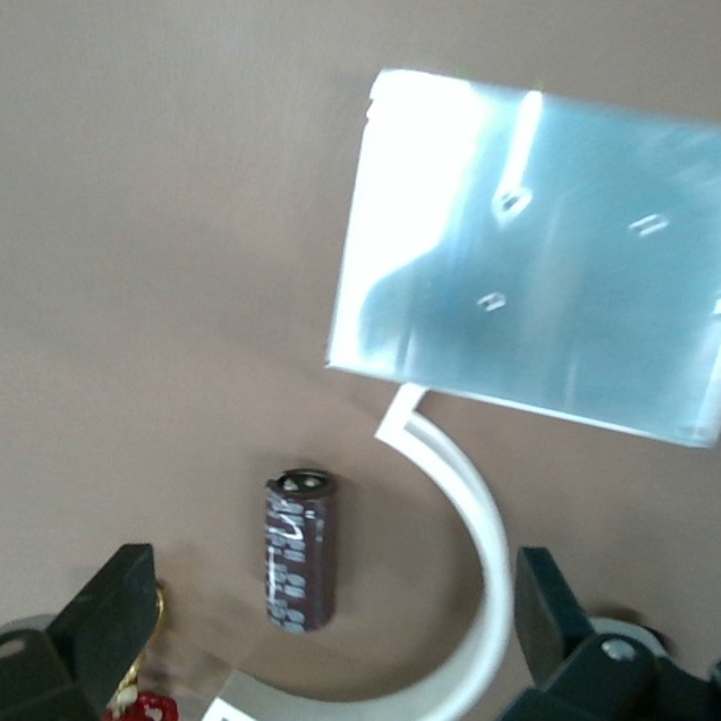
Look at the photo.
| the dark cylindrical capacitor seen at 298,547_width | 0.031 m. |
| depth to the shiny square metal plate seen at 558,255 | 0.200 m. |
| the dark cylindrical capacitor seen at 298,547 tip-to-tip length | 0.067 m. |
| the dark cylindrical capacitor seen at 298,547 depth value | 0.249 m. |
| line length the shiny square metal plate seen at 558,255 to the dark cylindrical capacitor seen at 298,547 | 0.152 m. |
